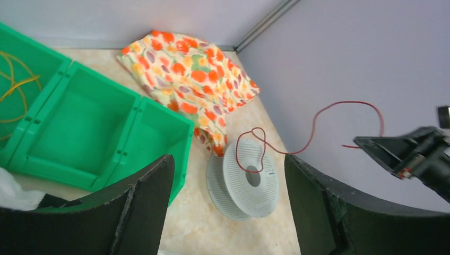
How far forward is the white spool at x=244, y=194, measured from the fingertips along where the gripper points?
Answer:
~0.143 m
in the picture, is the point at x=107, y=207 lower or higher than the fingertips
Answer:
lower
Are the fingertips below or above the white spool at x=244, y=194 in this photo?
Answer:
above
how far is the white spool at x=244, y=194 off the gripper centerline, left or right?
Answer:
right by 0.036 m
